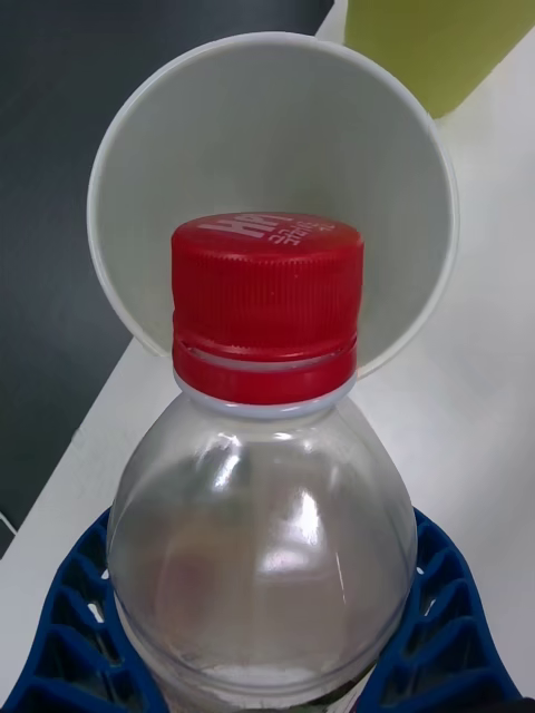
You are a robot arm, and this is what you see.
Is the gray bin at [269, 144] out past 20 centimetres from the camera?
yes
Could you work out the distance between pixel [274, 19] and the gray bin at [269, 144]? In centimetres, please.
116.9 centimetres
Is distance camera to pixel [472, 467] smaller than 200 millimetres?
no
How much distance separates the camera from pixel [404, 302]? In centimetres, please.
27.0 centimetres
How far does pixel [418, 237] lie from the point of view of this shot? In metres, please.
0.278 metres
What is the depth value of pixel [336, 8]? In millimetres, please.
486 millimetres
